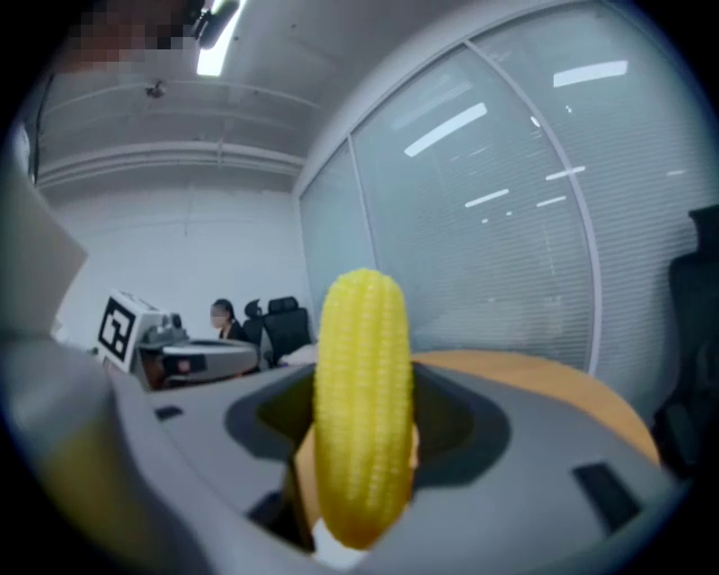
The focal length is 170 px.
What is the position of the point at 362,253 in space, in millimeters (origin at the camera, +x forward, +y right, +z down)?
(1224, 4, -222)

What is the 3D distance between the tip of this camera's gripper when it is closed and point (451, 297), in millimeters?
794

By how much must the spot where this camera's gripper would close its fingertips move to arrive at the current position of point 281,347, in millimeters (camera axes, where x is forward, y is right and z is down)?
(1561, -860, 639)

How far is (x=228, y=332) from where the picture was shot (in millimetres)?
1140

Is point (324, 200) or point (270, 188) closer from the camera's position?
point (324, 200)

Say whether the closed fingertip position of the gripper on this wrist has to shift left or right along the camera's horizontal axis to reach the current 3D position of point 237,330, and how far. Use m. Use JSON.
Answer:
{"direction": "left", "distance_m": 1.002}

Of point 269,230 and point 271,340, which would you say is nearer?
point 271,340

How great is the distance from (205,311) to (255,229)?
1098mm

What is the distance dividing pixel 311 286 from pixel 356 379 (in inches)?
77.50

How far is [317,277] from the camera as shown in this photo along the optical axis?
180.3 cm

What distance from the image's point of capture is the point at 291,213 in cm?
211.3

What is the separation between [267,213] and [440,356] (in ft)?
7.69

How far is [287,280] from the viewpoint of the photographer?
1957 mm

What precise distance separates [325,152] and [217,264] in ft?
5.43

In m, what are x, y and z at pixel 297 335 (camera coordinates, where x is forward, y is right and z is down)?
(1.803, -0.730, 0.584)

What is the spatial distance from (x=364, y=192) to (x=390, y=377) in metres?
1.26

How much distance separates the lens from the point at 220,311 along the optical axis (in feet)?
3.70

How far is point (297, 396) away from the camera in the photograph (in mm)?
65

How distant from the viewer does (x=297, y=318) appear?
186.3 cm

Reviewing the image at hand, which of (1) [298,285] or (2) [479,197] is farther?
(1) [298,285]

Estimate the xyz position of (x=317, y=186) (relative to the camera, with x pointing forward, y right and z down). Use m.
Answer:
(1.633, -0.473, -1.030)

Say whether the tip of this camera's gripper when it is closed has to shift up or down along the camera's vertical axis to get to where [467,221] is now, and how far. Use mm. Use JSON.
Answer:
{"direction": "up", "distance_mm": 328}

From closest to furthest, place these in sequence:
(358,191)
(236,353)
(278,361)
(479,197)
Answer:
(236,353) → (479,197) → (358,191) → (278,361)

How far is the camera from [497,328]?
0.61m

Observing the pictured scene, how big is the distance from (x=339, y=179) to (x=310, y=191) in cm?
60.1

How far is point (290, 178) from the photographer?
218.6cm

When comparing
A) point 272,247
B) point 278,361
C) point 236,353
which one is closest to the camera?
point 236,353
